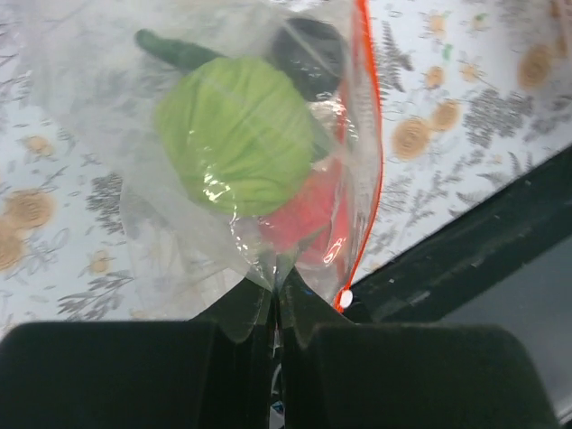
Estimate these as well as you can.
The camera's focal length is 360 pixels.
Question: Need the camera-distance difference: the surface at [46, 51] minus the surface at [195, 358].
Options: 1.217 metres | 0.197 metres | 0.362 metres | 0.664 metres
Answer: 0.197 metres

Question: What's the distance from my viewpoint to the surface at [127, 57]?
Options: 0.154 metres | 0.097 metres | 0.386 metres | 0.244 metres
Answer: 0.244 metres

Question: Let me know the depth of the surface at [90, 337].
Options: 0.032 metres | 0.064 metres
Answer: 0.032 metres

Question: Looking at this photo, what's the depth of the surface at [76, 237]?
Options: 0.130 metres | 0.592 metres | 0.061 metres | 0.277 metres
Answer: 0.277 metres

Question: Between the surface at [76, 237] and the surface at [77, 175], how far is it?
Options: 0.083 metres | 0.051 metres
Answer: 0.051 metres

